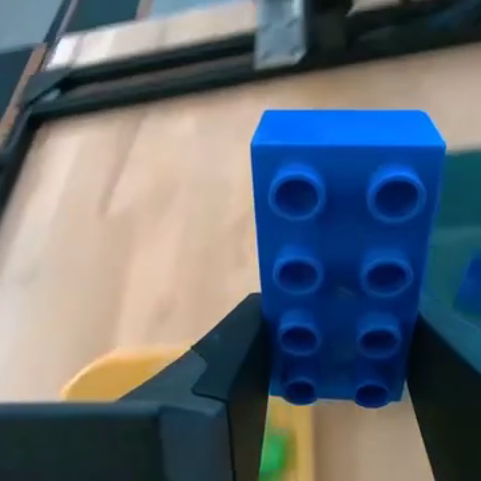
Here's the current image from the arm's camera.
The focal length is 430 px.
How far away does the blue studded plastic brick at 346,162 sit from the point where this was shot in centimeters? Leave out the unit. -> 7.2
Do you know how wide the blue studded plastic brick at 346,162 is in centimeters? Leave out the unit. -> 3.1
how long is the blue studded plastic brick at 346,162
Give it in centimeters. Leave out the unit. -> 6.2
